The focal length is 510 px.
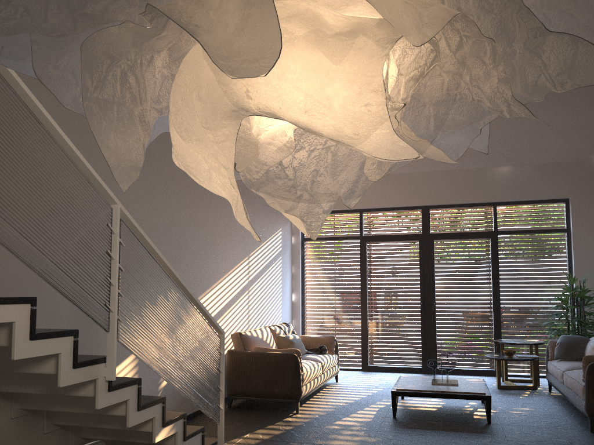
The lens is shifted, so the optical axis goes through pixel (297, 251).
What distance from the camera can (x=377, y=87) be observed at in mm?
703

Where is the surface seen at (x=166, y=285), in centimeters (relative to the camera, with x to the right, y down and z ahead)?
(-88, 23, 344)

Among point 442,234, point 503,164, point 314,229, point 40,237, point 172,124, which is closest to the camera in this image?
point 172,124

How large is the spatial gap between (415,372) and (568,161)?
13.8 ft

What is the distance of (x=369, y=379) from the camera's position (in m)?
8.20

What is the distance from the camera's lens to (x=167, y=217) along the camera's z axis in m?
5.30

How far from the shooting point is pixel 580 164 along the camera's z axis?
8294 mm

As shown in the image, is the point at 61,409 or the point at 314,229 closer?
the point at 314,229

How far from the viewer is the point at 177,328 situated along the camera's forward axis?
357 cm

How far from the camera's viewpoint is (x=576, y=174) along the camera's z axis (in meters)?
8.30

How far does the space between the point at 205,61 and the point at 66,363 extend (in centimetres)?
231

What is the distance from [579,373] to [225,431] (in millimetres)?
3940

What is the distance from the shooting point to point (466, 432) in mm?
5069

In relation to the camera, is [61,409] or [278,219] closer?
[61,409]

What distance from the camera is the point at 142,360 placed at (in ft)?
10.4

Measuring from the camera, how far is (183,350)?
3.64 meters

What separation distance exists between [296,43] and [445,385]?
5829 mm

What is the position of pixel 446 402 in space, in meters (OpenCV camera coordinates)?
(1.88, 1.91, 6.47)

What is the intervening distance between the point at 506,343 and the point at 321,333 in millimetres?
3196

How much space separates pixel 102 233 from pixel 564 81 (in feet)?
8.47

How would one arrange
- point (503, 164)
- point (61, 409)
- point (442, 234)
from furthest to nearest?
point (442, 234)
point (503, 164)
point (61, 409)

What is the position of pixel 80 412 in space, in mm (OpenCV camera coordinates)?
(-1371, 1030, 3259)

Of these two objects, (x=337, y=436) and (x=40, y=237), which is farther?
(x=337, y=436)
